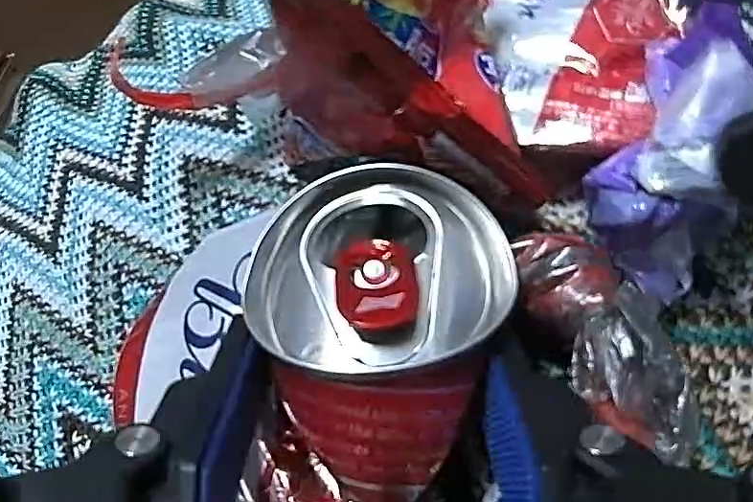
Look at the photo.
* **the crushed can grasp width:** 4.9 cm.
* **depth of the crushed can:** 11.0 cm.
